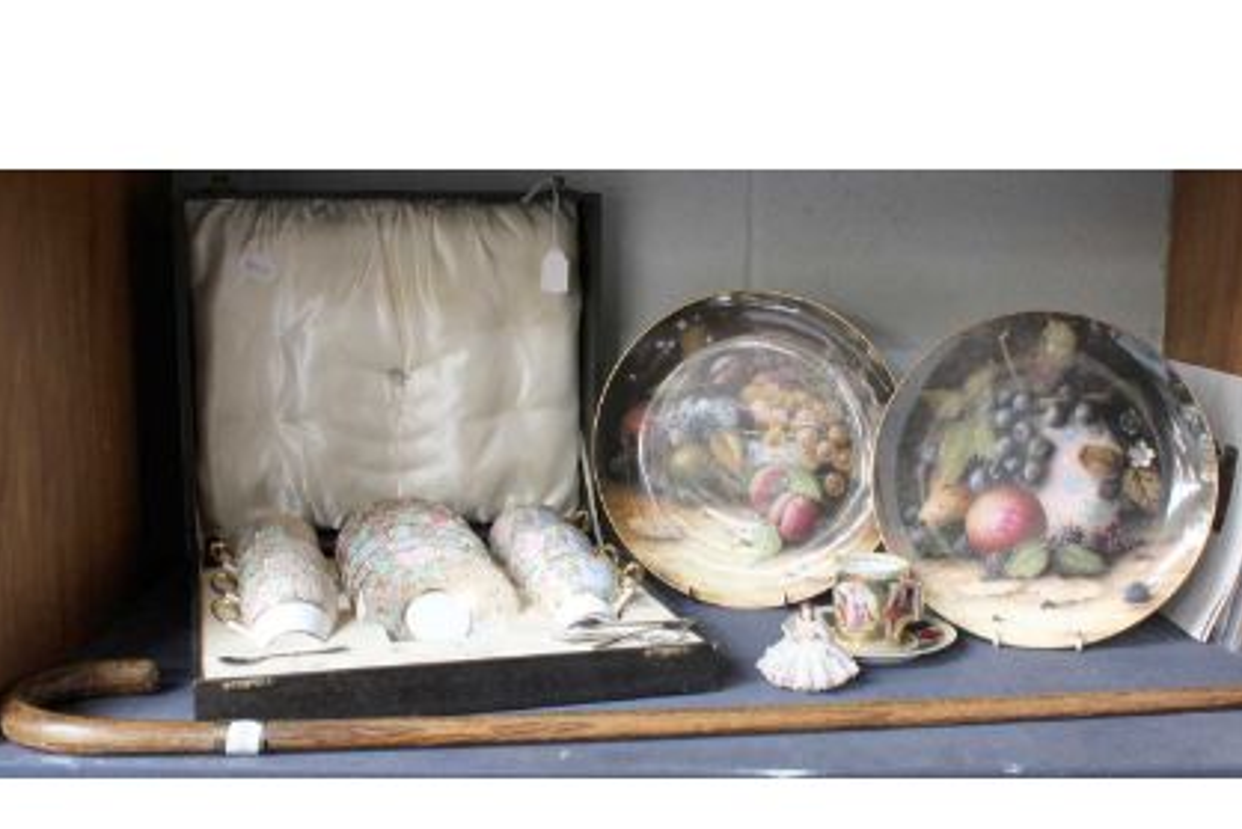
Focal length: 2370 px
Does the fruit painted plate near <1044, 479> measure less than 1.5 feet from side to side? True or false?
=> true
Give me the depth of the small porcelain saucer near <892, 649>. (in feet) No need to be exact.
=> 6
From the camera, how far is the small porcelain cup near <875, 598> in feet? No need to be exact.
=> 6
